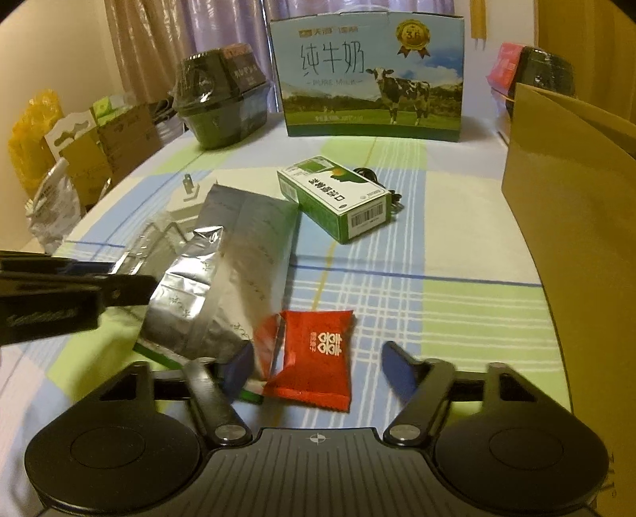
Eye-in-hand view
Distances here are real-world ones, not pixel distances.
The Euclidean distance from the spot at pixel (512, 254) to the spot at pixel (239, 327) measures 22.3cm.
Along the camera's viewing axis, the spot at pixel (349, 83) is 36.3cm out.
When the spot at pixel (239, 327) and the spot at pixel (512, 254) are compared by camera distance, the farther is the spot at pixel (512, 254).
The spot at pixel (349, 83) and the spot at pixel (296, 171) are 19.7cm apart.
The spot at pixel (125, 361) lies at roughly 18.5cm from the camera.
